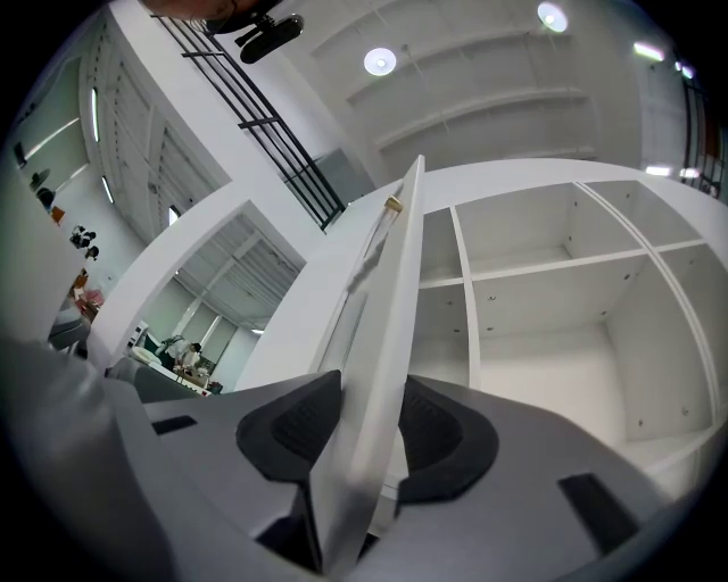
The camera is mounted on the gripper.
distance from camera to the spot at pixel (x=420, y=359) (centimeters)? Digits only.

46.0

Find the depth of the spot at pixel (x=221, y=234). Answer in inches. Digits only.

78.3

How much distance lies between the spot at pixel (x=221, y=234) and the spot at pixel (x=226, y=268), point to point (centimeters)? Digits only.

70.1

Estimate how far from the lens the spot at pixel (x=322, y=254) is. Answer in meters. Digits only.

1.559

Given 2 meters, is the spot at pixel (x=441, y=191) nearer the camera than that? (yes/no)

Yes.

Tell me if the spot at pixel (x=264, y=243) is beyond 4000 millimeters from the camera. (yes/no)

No.

